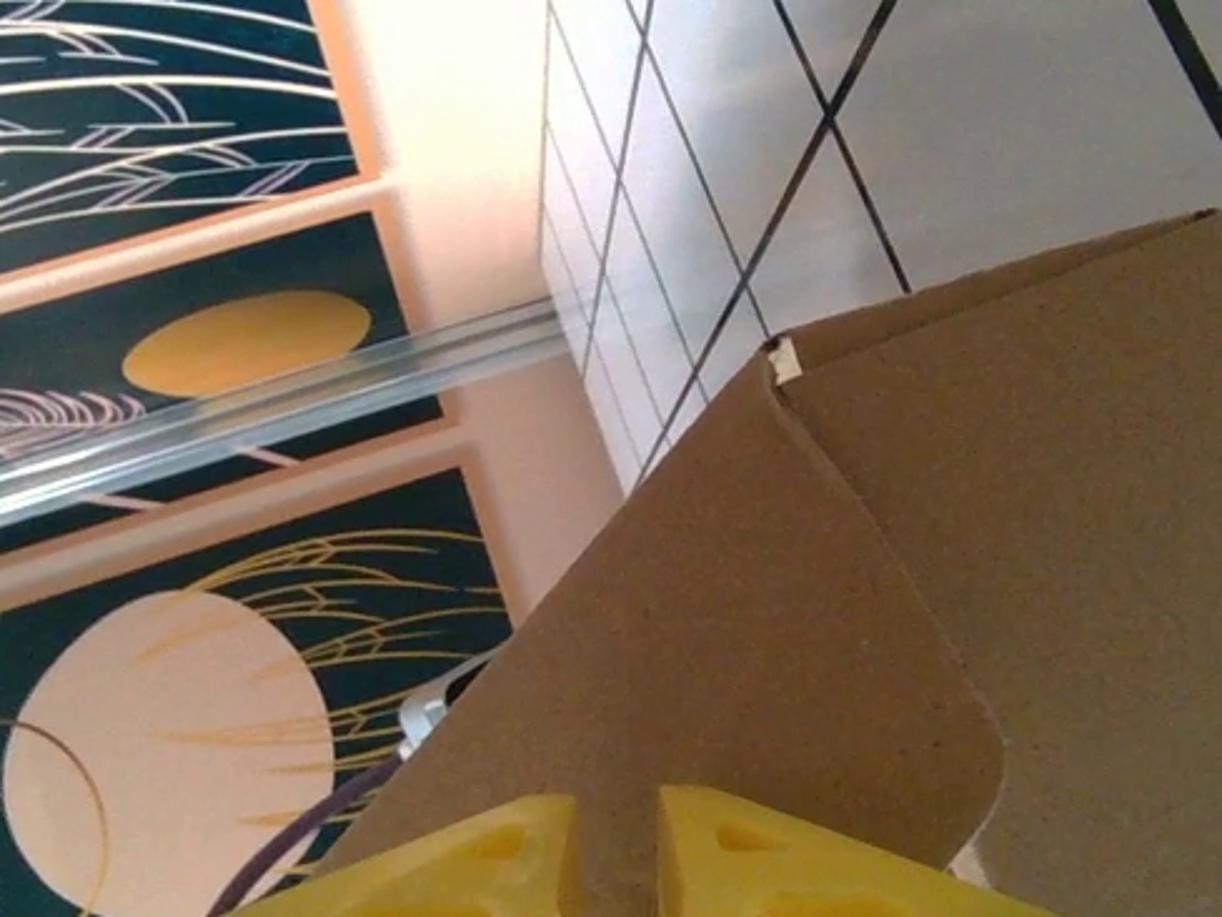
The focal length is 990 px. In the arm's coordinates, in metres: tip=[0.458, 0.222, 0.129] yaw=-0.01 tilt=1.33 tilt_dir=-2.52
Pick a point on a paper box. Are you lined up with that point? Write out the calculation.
Paper box: pixel (1098, 517)
Where the gripper would land if lowered vertically: (901, 746)
Error right in the image: about -0.016 m (measured in the arm's xy plane; from this camera angle, the point appears right of the landing spot)
Error up in the image: about 0.001 m
Image right, in the arm's axes = (cos(yaw), sin(yaw)) = (cos(-0.01), sin(-0.01)) = (1.000, -0.010)
Image up, in the arm's axes = (-sin(yaw), cos(yaw)) = (0.010, 1.000)
Move = error right * image right + error up * image up = -0.016 * (1.000, -0.010) + 0.001 * (0.010, 1.000) = (-0.016, 0.001) m
New position = tip + move = (0.458, 0.222) + (-0.016, 0.001) = (0.442, 0.223) m
Distance to move = sqrt((-0.016)^2 + 0.001^2) = 0.016 m
Lined up (within 0.02 m)? 0.016 < 0.02, so yes
